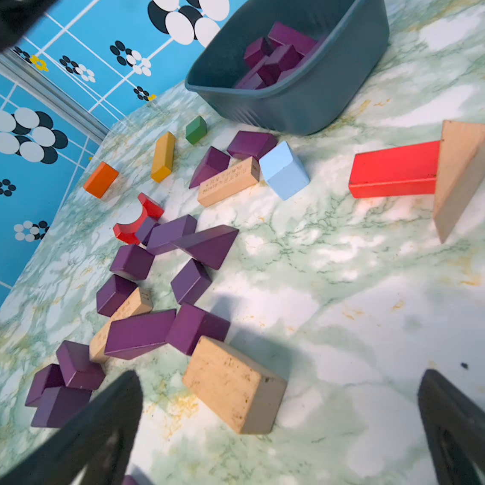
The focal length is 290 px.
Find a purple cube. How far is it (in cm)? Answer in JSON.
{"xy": [194, 323], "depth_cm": 20.3}
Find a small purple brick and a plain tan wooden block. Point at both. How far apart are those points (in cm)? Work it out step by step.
Small purple brick: pixel (49, 375), depth ≈ 27.8 cm
Plain tan wooden block: pixel (228, 380), depth ≈ 16.5 cm
Difference across the image ≈ 19.9 cm
Depth difference = 27.8 - 16.5 = 11.3 cm
Total distance = √(difference across the image² + depth difference²) = √(19.9² + 11.3²) = 22.9 cm
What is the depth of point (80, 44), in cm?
61.2
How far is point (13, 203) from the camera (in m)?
0.64
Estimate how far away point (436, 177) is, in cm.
17.5
